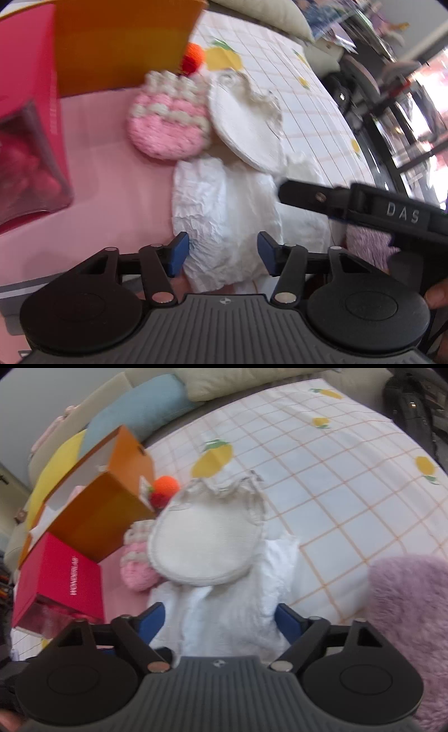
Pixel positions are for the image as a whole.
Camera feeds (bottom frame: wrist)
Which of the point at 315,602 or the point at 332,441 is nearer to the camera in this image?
the point at 315,602

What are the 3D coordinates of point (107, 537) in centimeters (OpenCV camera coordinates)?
(-17.1, -3.0, 28.5)

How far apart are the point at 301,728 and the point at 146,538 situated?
24.8cm

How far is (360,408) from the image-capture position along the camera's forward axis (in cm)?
27.1

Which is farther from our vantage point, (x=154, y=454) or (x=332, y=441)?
(x=154, y=454)

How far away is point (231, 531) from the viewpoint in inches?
9.52

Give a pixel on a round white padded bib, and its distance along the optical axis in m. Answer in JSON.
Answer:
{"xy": [204, 541], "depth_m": 0.233}

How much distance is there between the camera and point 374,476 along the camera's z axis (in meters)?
0.20

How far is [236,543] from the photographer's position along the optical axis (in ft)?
0.76

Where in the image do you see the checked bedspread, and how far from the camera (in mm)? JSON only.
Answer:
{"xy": [336, 494], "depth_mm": 210}

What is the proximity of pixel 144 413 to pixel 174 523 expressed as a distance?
42.4 cm

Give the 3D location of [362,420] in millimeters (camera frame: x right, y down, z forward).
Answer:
(249, -241, 246)

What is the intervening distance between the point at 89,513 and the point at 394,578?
1.095 feet

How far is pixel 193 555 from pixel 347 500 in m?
0.18

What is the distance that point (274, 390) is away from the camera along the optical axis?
0.37m

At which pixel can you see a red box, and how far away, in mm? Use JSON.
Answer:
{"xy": [61, 580], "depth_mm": 214}

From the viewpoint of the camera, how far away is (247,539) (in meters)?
0.23

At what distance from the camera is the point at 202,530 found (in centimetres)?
24.2

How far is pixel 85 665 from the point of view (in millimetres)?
50

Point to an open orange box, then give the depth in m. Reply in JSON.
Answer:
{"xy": [103, 513], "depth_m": 0.250}

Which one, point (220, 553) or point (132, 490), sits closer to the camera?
point (220, 553)
